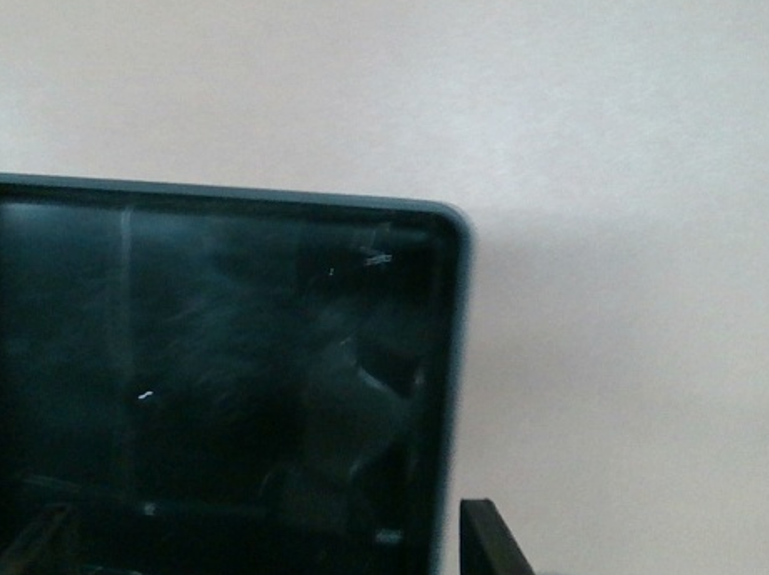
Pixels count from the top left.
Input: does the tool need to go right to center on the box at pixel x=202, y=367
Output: No
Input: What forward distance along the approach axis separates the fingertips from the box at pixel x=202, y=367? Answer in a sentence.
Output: The along-axis distance from the fingertips to the box at pixel x=202, y=367 works out to 18.7 centimeters.
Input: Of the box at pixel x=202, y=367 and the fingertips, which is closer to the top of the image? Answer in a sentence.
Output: The box at pixel x=202, y=367 is closer to the top edge than the fingertips.
